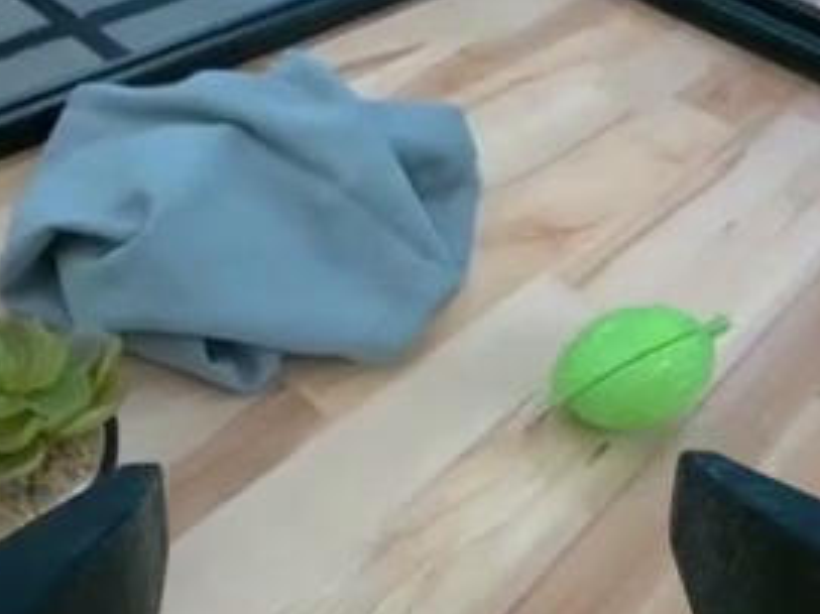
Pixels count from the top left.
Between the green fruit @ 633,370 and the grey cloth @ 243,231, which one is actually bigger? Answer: the grey cloth
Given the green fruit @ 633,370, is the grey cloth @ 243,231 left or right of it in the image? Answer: left
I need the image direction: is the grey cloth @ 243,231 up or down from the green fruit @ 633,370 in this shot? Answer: up
